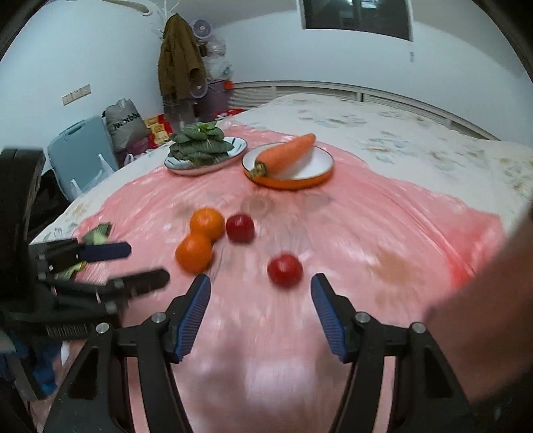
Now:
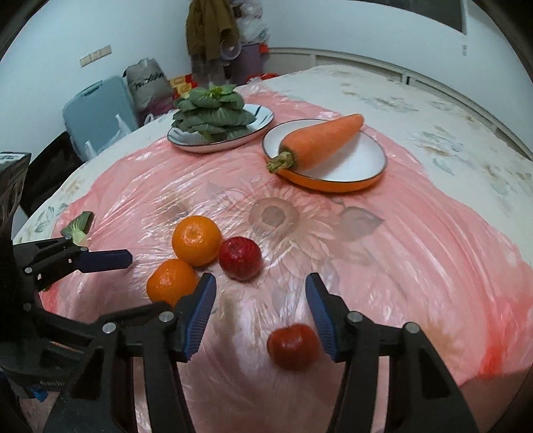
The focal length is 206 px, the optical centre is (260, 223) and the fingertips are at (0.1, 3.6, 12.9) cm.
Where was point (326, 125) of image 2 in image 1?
[287, 144]
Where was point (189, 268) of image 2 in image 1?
[205, 239]
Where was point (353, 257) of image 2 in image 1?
[317, 222]
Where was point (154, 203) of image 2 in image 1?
[169, 207]
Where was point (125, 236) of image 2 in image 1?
[148, 231]
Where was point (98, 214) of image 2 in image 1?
[116, 222]
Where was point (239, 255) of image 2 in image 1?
[240, 222]
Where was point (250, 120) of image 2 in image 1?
[229, 148]
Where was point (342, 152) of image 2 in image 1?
[300, 161]
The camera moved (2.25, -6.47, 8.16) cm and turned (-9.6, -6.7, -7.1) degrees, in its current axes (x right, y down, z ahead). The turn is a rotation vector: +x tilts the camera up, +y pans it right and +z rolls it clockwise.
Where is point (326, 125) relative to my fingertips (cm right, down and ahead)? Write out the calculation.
In image 1: (287, 144)
Lens distortion: too large to triangulate
Depth by eye ≈ 23.8 cm
Right of the camera ≈ 8.6 cm
Down from the camera ≈ -13.0 cm
From the fingertips = (right, down, depth) − fingertips = (8.6, -13.0, 23.8) − (0.1, 3.6, 12.9) = (8.5, -16.6, 10.9) cm
Between the fingers? no
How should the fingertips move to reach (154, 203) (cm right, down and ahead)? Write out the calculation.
In image 1: (169, 207)
Lens distortion: large, but it mostly cancels out here
Without the rotation = (169, 207) rotated by (9.6, 6.7, 7.1) degrees = (199, 163)
Parallax in x = 199 − 154 = 45 px
Pixels from centre = 199 − 260 = -61 px
Depth = (focal length × move right − pixels from centre × move ahead) ÷ parallax = (206 × 2.25 − (-61) × 8.16) ÷ 45 = (463.5 − (-497.76)) ÷ 45 = 961.26 ÷ 45 = 21.4 cm
Right of the camera ≈ -12.3 cm
Down from the camera ≈ -2.3 cm
From the fingertips = (right, down, depth) − fingertips = (-12.3, -2.3, 21.4) − (0.1, 3.6, 12.9) = (-12.4, -5.9, 8.5) cm
Between the fingers? no
